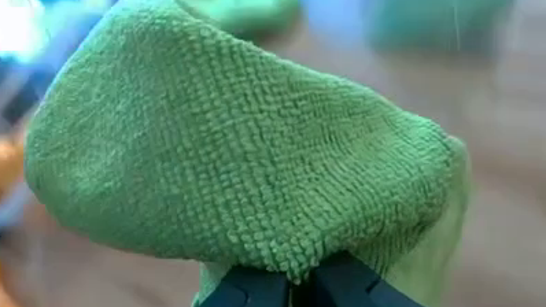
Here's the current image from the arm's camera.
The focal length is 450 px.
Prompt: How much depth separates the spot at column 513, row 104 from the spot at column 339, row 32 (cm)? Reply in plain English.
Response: 8.9 cm, approximately.

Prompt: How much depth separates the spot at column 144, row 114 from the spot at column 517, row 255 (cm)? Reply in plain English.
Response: 27.8 cm, approximately.

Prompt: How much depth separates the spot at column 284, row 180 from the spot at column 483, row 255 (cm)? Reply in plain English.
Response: 29.2 cm, approximately.

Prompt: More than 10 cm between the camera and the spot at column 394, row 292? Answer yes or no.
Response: No

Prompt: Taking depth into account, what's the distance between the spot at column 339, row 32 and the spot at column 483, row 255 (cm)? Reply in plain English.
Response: Roughly 29.0 cm.

